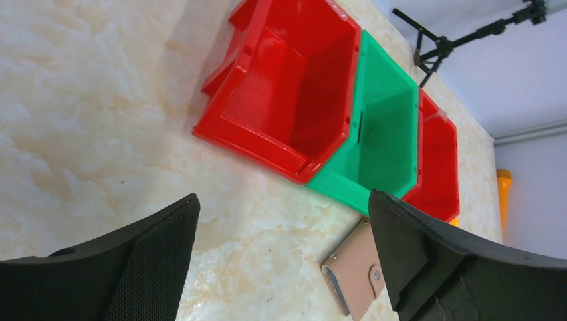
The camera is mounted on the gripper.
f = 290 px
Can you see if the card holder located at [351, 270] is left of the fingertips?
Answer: No
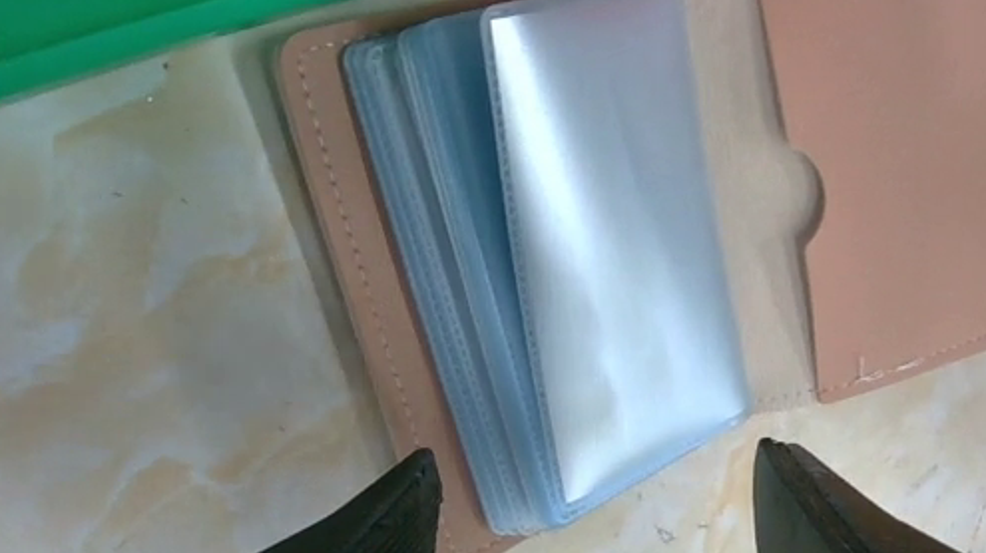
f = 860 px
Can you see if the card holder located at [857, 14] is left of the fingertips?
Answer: No
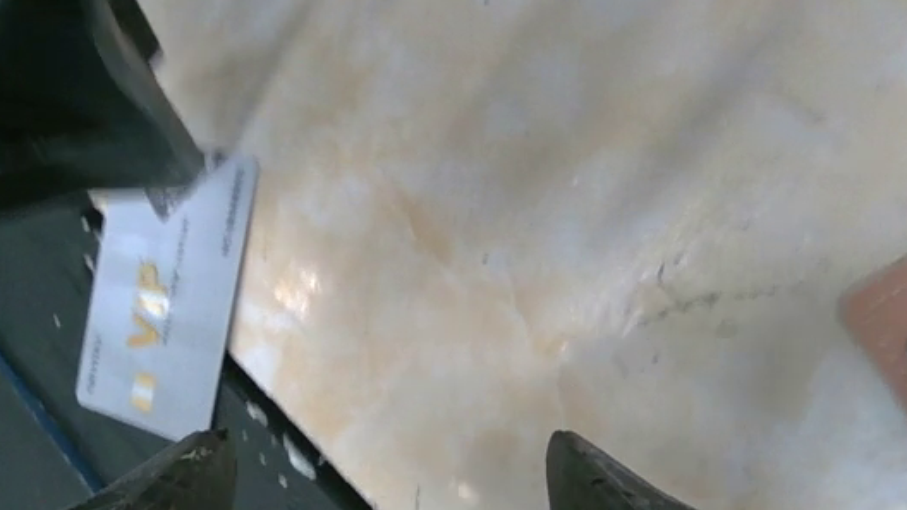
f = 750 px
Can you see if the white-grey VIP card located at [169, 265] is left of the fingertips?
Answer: Yes
